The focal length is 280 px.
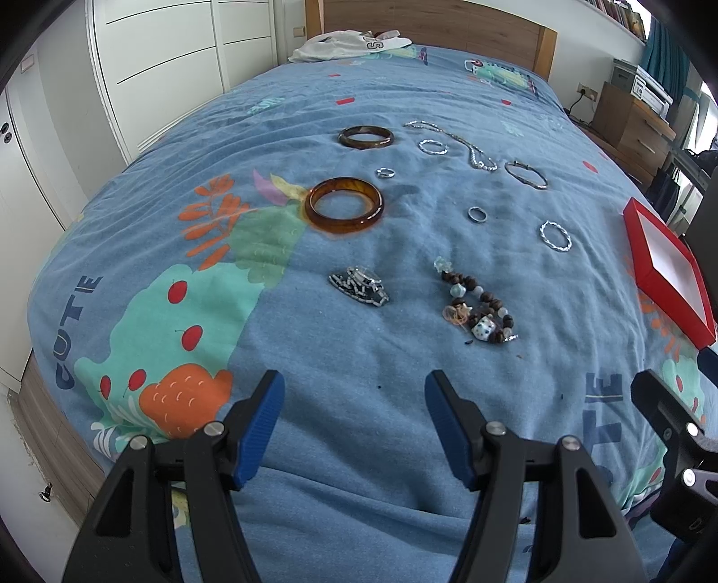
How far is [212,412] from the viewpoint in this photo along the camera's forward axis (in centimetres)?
14.7

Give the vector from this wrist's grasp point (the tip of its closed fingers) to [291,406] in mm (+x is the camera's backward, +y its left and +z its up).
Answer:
(-26, 39, -29)

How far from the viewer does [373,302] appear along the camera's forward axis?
0.202 meters

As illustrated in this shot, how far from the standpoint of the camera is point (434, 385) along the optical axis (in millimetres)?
107

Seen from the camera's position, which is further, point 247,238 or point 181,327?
point 247,238

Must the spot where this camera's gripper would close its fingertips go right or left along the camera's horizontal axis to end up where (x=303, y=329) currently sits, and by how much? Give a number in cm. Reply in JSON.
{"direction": "left", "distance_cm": 3.6}

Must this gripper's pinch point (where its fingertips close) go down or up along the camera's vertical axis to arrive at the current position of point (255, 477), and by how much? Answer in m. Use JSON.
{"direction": "down", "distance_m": 0.068}

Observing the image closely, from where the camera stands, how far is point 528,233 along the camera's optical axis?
234 millimetres

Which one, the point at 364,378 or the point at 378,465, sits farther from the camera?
the point at 364,378

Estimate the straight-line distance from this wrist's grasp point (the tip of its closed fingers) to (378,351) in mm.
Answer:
51

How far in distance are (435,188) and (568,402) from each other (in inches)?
9.43

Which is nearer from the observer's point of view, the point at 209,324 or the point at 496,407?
the point at 496,407

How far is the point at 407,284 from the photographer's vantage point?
20.8 centimetres

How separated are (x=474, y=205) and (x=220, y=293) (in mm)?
255

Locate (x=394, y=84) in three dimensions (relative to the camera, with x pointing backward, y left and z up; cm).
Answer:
(-55.1, -10.2, 57.2)

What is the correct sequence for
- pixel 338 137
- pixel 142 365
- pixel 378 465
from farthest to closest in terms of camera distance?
1. pixel 338 137
2. pixel 142 365
3. pixel 378 465

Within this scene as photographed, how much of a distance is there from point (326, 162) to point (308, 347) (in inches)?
8.85

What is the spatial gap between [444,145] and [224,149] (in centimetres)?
31.5

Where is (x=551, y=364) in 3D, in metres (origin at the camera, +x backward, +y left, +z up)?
(-0.164, -0.147, -0.047)

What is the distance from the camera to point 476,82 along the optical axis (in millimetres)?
729

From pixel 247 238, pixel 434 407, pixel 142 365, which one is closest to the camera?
pixel 434 407

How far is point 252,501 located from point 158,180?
17.94 inches

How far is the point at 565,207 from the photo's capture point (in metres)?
0.262

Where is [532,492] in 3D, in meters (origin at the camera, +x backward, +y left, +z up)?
(-0.125, -0.121, -0.130)

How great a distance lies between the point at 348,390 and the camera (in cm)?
16.2

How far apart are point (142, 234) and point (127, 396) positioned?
0.656ft

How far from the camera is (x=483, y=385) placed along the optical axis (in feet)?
0.527
